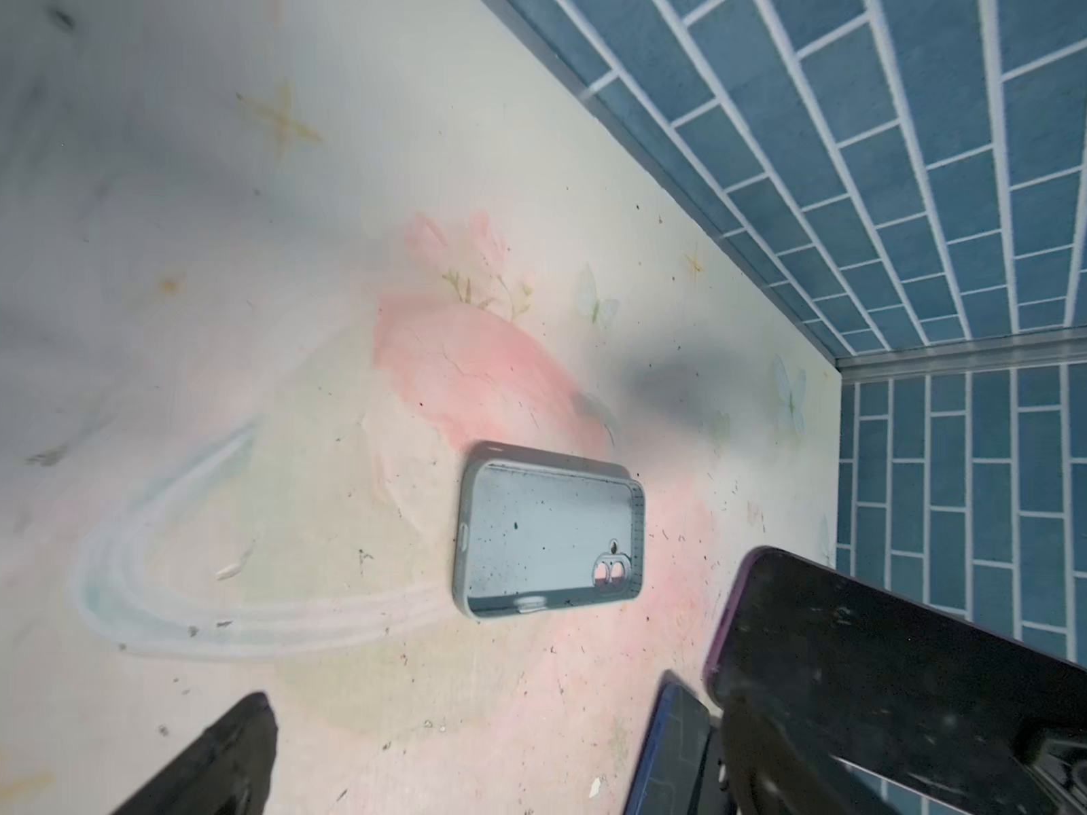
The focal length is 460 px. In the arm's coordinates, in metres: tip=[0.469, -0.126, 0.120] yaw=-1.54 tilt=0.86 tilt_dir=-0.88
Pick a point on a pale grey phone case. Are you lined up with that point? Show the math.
Pale grey phone case: at (551, 511)
Where the gripper would land, going straight down: (296, 594)
Error right in the image ~ 0.143 m
Error up in the image ~ 0.018 m
Image right, in the arm's axes = (cos(yaw), sin(yaw)) = (cos(-1.54), sin(-1.54)) = (0.031, -1.000)
Image up, in the arm's axes = (-sin(yaw), cos(yaw)) = (1.000, 0.031)
Move = error right * image right + error up * image up = 0.143 * (0.031, -1.000) + 0.018 * (1.000, 0.031) = (0.022, -0.142) m
Goal = tip + move = (0.469, -0.126) + (0.022, -0.142) = (0.491, -0.268) m
Distance to move = sqrt(0.022**2 + (-0.142)**2) = 0.144 m
Lined up (within 0.02 m)? 0.144 >= 0.02, so no
